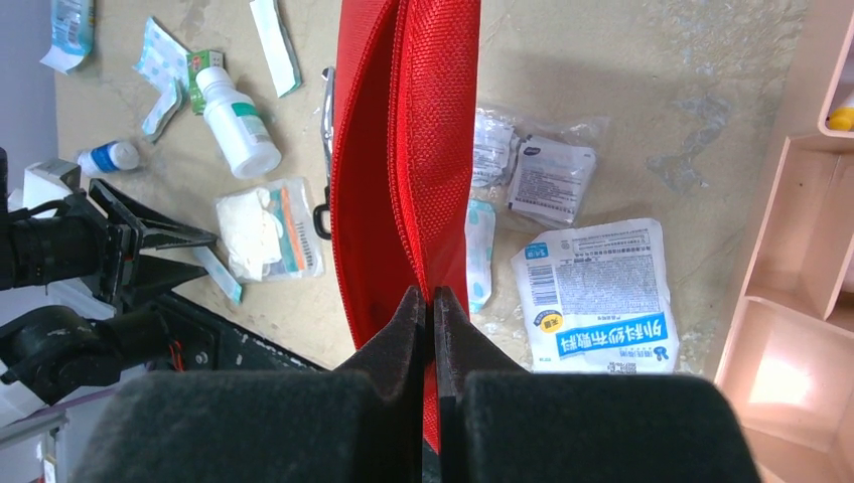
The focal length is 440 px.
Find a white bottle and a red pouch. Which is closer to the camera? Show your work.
White bottle: pixel (241, 135), depth ≈ 37.9 cm
Red pouch: pixel (407, 39), depth ≈ 11.3 cm
Compare the depths: 11.3 < 37.9
Answer: red pouch
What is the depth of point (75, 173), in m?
0.443
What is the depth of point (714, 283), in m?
0.267
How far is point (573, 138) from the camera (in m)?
0.291
